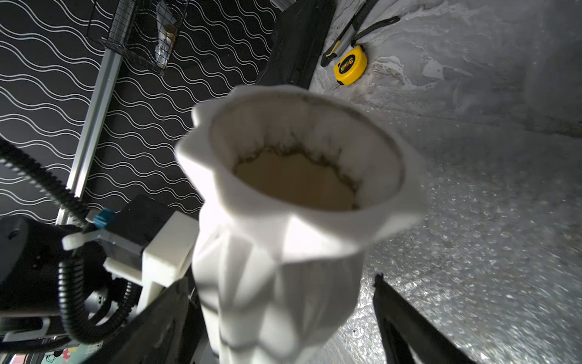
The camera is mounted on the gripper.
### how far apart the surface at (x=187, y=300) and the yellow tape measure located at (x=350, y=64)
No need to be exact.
16 inches

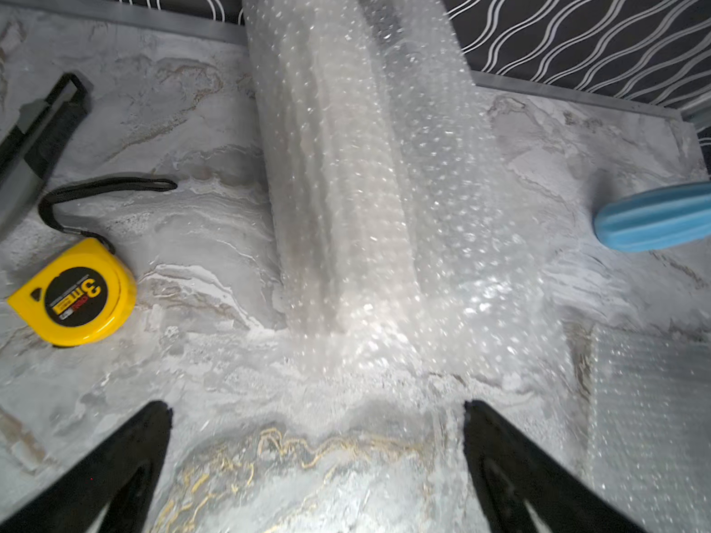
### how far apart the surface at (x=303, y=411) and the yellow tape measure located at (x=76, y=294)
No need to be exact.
7 inches

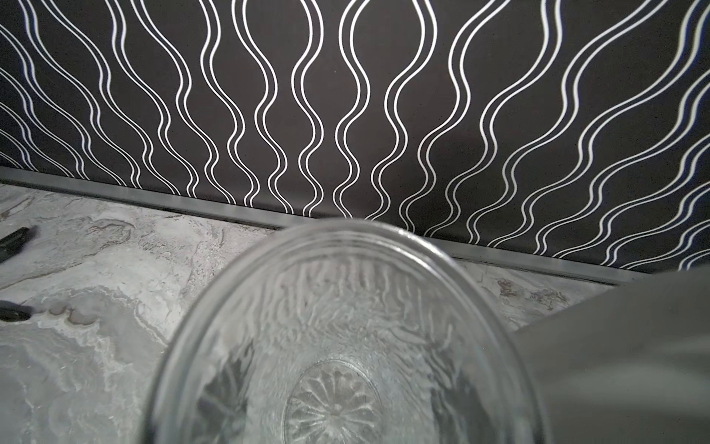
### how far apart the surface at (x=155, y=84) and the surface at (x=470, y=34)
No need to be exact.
11 inches

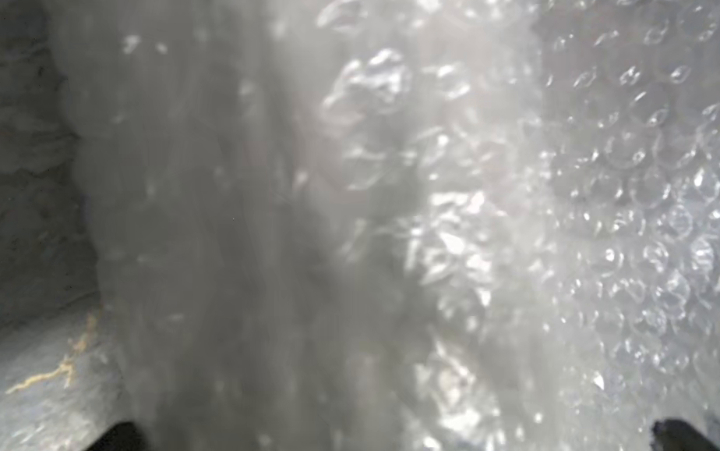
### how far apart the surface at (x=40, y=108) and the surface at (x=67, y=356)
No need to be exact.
2 inches

